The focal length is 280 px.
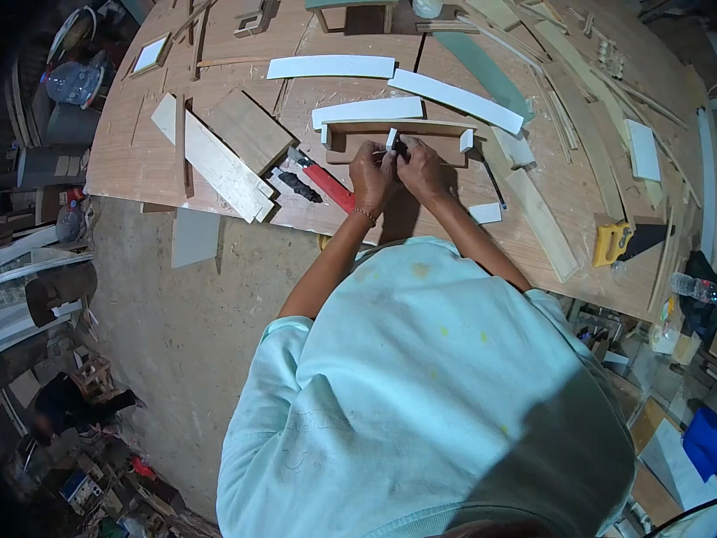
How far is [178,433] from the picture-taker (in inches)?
63.09

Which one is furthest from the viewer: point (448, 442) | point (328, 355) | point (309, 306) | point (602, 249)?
point (602, 249)

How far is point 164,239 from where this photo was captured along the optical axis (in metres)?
1.402

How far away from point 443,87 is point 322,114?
231 millimetres

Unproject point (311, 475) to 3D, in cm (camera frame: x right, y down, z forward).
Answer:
(-3.4, 13.6, 14.3)

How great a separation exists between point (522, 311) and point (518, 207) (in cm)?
32.4

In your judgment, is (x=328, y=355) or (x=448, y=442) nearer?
(x=448, y=442)

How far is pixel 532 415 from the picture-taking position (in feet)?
0.507

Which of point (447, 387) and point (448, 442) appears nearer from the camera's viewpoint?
point (448, 442)

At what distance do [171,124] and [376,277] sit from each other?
2.038 ft

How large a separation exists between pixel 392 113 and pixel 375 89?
0.257 feet

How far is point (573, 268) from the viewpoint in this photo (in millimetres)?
449

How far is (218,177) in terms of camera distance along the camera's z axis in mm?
502

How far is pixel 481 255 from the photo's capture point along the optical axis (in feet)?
1.170

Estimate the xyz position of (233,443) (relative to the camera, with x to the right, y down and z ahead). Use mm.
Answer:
(-108, 143, 179)

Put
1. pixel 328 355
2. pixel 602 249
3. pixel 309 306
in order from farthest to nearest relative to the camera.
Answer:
pixel 602 249 > pixel 309 306 > pixel 328 355

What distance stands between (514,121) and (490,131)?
5.5 cm

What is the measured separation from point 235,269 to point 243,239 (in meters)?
0.167

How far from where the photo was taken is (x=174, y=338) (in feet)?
5.007

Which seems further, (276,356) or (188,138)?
(188,138)

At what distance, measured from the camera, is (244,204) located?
0.504 m

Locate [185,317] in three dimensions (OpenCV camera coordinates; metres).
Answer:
(-1.105, 0.291, 1.480)

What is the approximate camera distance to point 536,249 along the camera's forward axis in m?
0.471
